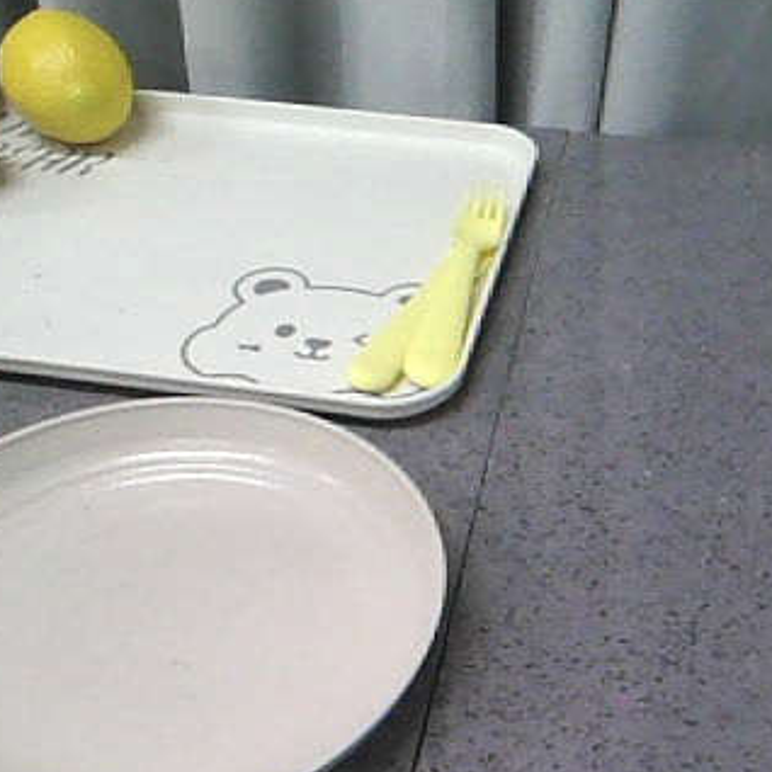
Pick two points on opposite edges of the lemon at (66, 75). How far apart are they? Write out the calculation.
Actual size ≈ 6.2 cm
Endpoints: (25, 117), (108, 34)
Apparent size = √((108 - 25)² + (117 - 34)²) = 117 px
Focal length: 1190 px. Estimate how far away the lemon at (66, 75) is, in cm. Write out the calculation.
Depth = focal length · actual size / apparent size = 1190 · 6.2 / 117 = 63.1 cm
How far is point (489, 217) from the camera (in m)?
0.599
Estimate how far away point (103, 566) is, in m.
0.432
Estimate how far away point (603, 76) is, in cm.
69.2
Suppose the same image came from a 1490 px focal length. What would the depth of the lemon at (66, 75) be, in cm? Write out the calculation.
Depth = focal length · actual size / apparent size = 1490 · 6.2 / 117 = 79.0 cm
